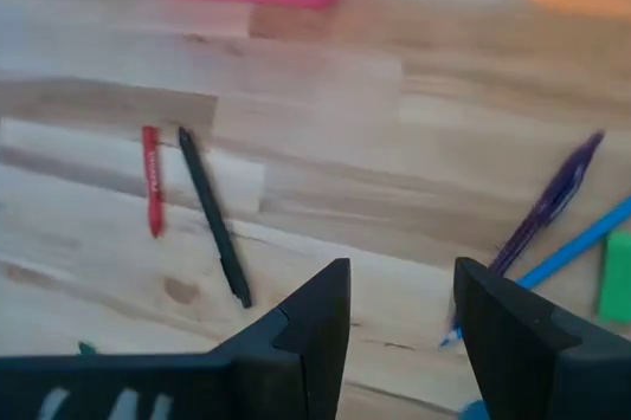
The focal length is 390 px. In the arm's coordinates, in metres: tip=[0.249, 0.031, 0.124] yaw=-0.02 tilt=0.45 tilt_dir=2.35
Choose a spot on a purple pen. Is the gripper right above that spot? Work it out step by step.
Purple pen: at (551, 206)
Spot straight below the gripper: (462, 227)
Offset right in the picture ≈ 0.051 m
Offset up in the picture ≈ 0.014 m
Picture right, in the arm's axes = (cos(yaw), sin(yaw)) = (cos(-0.02), sin(-0.02)) = (1.000, -0.020)
Picture up, in the arm's axes = (-sin(yaw), cos(yaw)) = (0.020, 1.000)
Move = offset right · picture right + offset up · picture up = 0.051 · (1.000, -0.020) + 0.014 · (0.020, 1.000) = (0.051, 0.013) m
Goal = tip + move = (0.249, 0.031) + (0.051, 0.013) = (0.300, 0.044) m
Length of the move = √(0.051² + 0.013²) = 0.053 m
Lined up (within 0.02 m)? 0.053 ≥ 0.02, so no
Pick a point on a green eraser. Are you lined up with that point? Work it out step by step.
Green eraser: at (625, 276)
Spot straight below the gripper: (462, 227)
Offset right in the picture ≈ 0.090 m
Offset up in the picture ≈ -0.024 m
Picture right, in the arm's axes = (cos(yaw), sin(yaw)) = (cos(-0.02), sin(-0.02)) = (1.000, -0.020)
Picture up, in the arm's axes = (-sin(yaw), cos(yaw)) = (0.020, 1.000)
Move = offset right · picture right + offset up · picture up = 0.090 · (1.000, -0.020) + (-0.024) · (0.020, 1.000) = (0.090, -0.026) m
Goal = tip + move = (0.249, 0.031) + (0.090, -0.026) = (0.339, 0.005) m
Length of the move = √(0.090² + (-0.026)²) = 0.094 m
Lined up (within 0.02 m)? 0.094 ≥ 0.02, so no
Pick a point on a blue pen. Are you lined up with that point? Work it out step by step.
Blue pen: at (600, 225)
Spot straight below the gripper: (462, 227)
Offset right in the picture ≈ 0.077 m
Offset up in the picture ≈ 0.004 m
Picture right, in the arm's axes = (cos(yaw), sin(yaw)) = (cos(-0.02), sin(-0.02)) = (1.000, -0.020)
Picture up, in the arm's axes = (-sin(yaw), cos(yaw)) = (0.020, 1.000)
Move = offset right · picture right + offset up · picture up = 0.077 · (1.000, -0.020) + 0.004 · (0.020, 1.000) = (0.077, 0.002) m
Goal = tip + move = (0.249, 0.031) + (0.077, 0.002) = (0.326, 0.033) m
Length of the move = √(0.077² + 0.002²) = 0.077 m
Lined up (within 0.02 m)? 0.077 ≥ 0.02, so no
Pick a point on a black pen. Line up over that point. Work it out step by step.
Black pen: at (218, 231)
Spot straight below the gripper: (462, 227)
Offset right in the picture ≈ -0.176 m
Offset up in the picture ≈ -0.009 m
Picture right, in the arm's axes = (cos(yaw), sin(yaw)) = (cos(-0.02), sin(-0.02)) = (1.000, -0.020)
Picture up, in the arm's axes = (-sin(yaw), cos(yaw)) = (0.020, 1.000)
Move = offset right · picture right + offset up · picture up = -0.176 · (1.000, -0.020) + (-0.009) · (0.020, 1.000) = (-0.176, -0.005) m
Goal = tip + move = (0.249, 0.031) + (-0.176, -0.005) = (0.073, 0.026) m
Length of the move = √((-0.176)² + (-0.005)²) = 0.176 m
Lined up before the move (within 0.02 m)? 0.176 ≥ 0.02, so no
